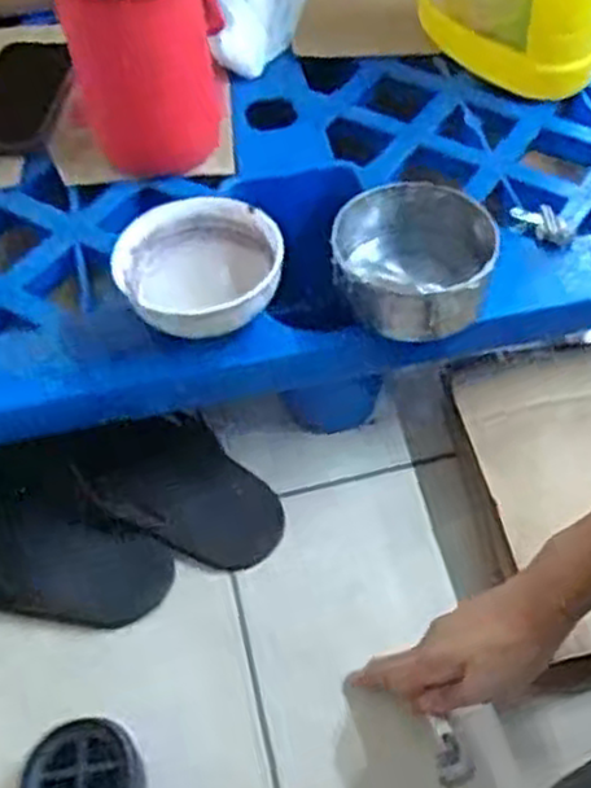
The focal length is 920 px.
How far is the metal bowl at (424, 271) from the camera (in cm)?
69.0
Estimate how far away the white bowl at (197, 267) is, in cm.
65.4
